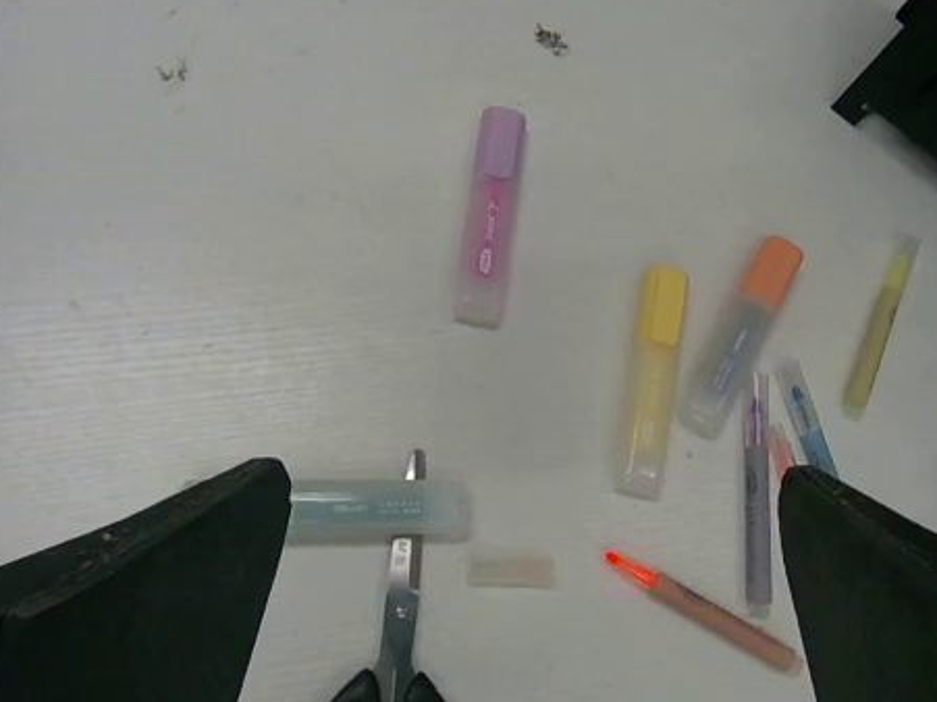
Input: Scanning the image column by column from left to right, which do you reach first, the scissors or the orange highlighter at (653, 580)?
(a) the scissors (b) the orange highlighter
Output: a
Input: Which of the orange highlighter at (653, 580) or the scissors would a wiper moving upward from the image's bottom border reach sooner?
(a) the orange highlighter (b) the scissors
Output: b
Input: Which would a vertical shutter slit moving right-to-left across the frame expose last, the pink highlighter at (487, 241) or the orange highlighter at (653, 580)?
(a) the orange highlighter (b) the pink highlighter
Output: b
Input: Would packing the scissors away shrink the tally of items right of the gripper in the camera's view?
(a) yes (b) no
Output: b
